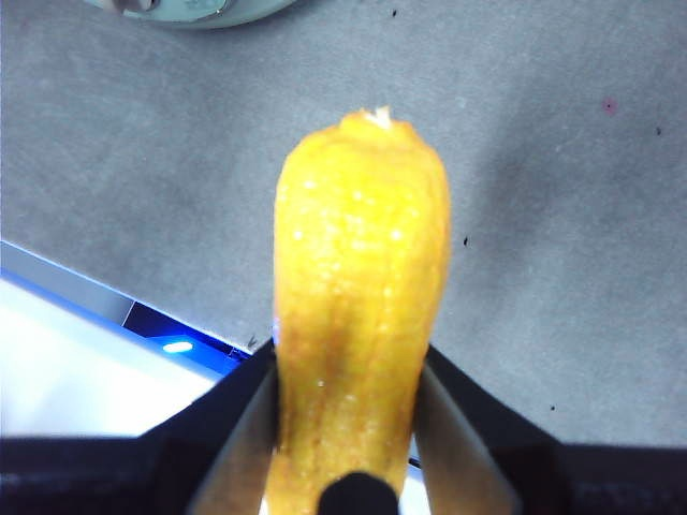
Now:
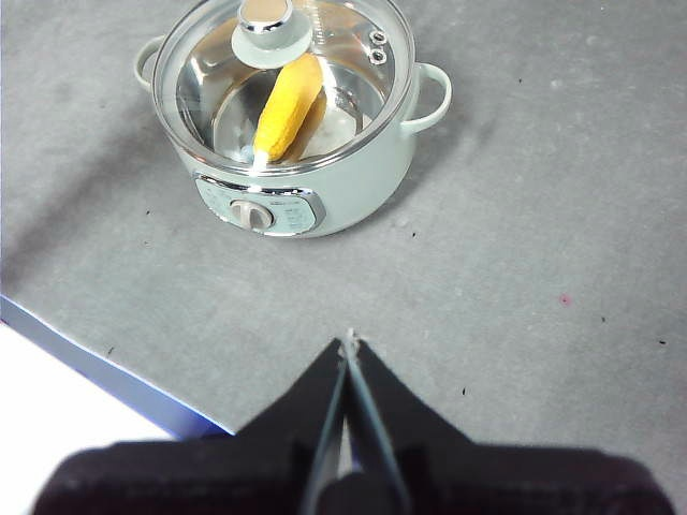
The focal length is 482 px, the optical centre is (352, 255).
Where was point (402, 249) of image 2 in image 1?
[376, 39]
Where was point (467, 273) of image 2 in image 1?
[473, 72]
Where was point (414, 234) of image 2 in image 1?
[395, 12]
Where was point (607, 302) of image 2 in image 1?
[666, 105]
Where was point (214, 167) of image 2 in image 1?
out of view
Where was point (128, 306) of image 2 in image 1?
out of view
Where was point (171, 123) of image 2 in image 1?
out of view
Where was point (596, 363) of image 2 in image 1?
[643, 192]
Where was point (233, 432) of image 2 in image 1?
[163, 313]
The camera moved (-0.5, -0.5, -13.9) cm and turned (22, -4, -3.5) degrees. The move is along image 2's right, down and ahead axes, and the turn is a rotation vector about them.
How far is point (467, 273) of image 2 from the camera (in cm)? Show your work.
In image 1: (473, 72)
Lens distortion: small
With the camera's turn undone = (473, 72) rotated by (-22, 4, 3.5) degrees = (506, 272)
Shift in x = 506 - 467 = 39 px
Pixels from centre = 506 - 352 = 154 px
Depth = (focal length * move right - pixels from centre * move ahead) / shift = (482 * (-0.5) - 154 * (-13.9)) / 39 = (-241 - (-2140.6)) / 39 = 1899.6 / 39 = 48.7 cm
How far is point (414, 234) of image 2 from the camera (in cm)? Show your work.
In image 1: (395, 12)
Lens distortion: small
With the camera's turn undone = (395, 12) rotated by (-22, 4, 3.5) degrees = (431, 217)
Shift in x = 431 - 414 = 17 px
Pixels from centre = 431 - 352 = 79 px
Depth = (focal length * move right - pixels from centre * move ahead) / shift = (482 * (-0.5) - 79 * (-13.9)) / 17 = (-241 - (-1098.1)) / 17 = 857.1 / 17 = 50.4 cm
